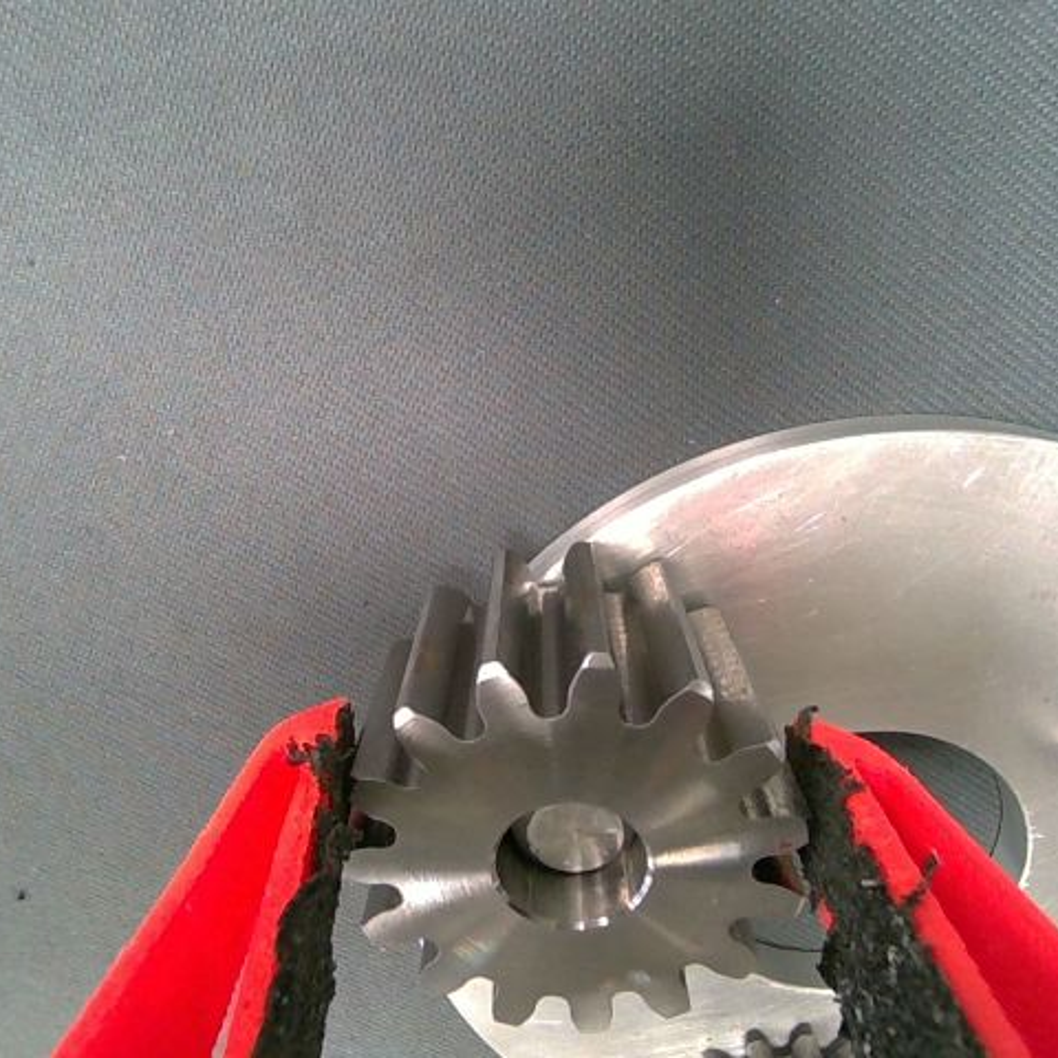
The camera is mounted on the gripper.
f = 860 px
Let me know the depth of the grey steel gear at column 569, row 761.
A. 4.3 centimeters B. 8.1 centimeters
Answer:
B
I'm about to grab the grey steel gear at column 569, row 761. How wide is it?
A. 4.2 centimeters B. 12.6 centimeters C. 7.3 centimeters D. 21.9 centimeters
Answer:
A
